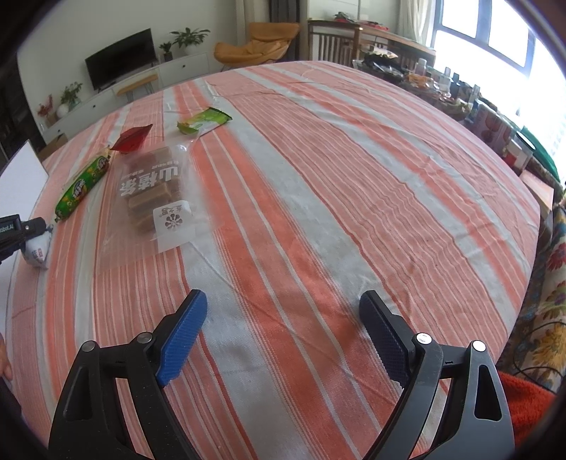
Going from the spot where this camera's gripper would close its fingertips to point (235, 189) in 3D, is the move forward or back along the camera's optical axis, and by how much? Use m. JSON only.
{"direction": "forward", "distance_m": 0.040}

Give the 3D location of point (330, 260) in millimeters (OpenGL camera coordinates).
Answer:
(31, -17, -131)

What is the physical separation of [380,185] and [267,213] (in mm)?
100

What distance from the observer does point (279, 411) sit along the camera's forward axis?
81 millimetres

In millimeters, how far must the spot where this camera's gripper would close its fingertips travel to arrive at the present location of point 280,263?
19

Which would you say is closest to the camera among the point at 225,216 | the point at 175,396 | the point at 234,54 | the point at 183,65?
the point at 175,396

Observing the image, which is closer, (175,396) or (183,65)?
(175,396)

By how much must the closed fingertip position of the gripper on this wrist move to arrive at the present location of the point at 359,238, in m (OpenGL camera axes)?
(0.052, 0.033, -0.010)

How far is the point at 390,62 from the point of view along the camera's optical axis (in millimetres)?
581

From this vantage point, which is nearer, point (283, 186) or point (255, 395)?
point (255, 395)

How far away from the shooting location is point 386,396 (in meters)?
0.081

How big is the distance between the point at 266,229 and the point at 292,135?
0.125m

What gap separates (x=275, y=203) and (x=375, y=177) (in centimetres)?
9.5

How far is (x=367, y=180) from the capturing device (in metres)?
0.173

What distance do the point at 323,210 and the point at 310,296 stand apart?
0.065 meters

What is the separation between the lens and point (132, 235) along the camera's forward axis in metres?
0.146

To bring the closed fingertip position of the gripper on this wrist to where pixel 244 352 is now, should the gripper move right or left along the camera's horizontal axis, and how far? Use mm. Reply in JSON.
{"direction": "left", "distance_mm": 19}

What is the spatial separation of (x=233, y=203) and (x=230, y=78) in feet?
1.320

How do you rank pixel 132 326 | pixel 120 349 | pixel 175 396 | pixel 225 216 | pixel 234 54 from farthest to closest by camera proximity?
pixel 234 54
pixel 225 216
pixel 132 326
pixel 175 396
pixel 120 349

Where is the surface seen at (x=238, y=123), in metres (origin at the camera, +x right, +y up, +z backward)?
(-0.050, 0.134, -0.238)

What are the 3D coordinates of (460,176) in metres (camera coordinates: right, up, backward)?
(0.211, 0.066, -0.184)

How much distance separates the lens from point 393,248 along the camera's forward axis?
134 mm

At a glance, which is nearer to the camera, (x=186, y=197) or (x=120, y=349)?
(x=120, y=349)

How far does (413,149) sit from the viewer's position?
20.9 cm

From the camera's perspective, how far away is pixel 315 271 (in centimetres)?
12.7

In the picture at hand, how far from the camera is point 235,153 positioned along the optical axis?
200 mm

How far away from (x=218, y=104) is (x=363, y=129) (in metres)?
0.214
